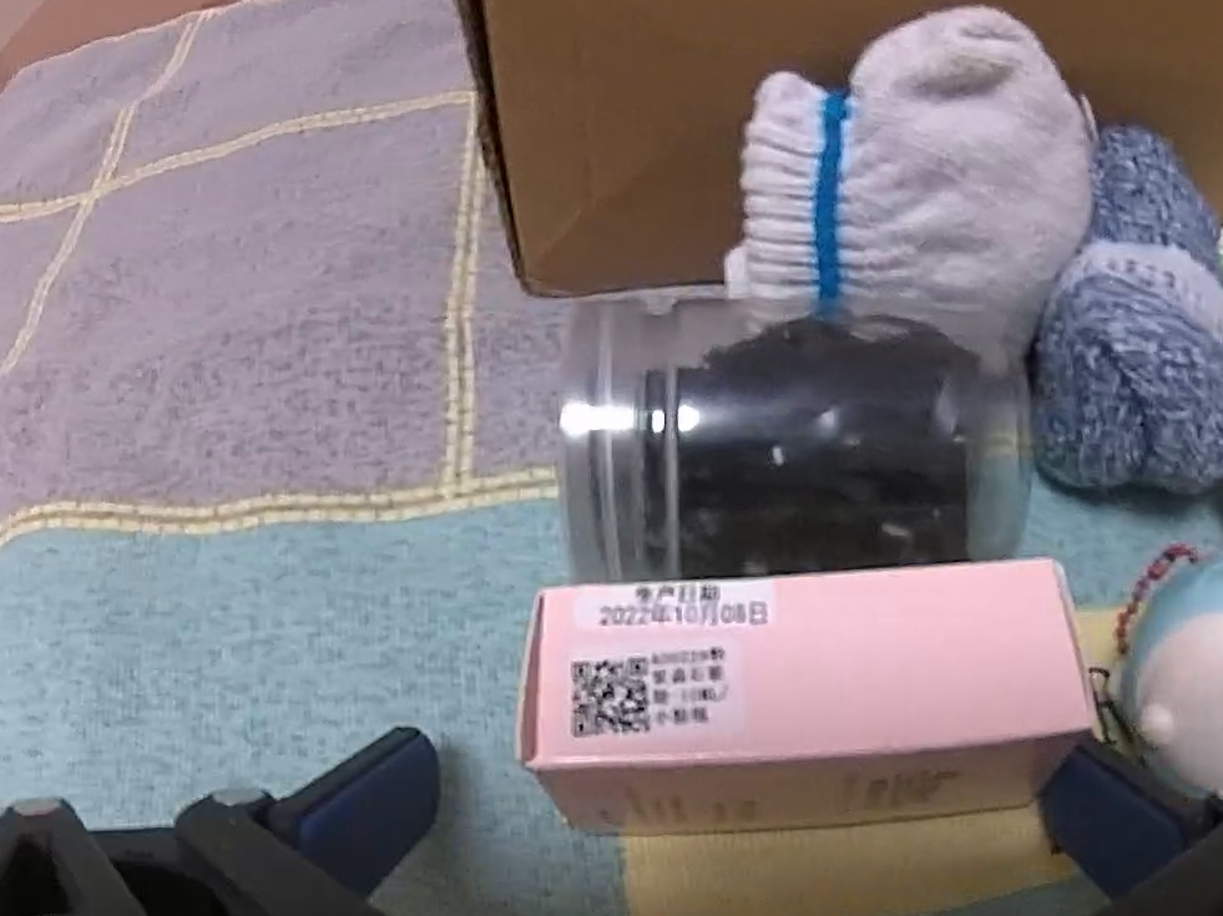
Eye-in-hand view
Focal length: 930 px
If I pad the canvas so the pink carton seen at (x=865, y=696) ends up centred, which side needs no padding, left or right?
left
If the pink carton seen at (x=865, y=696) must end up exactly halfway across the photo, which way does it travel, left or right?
left
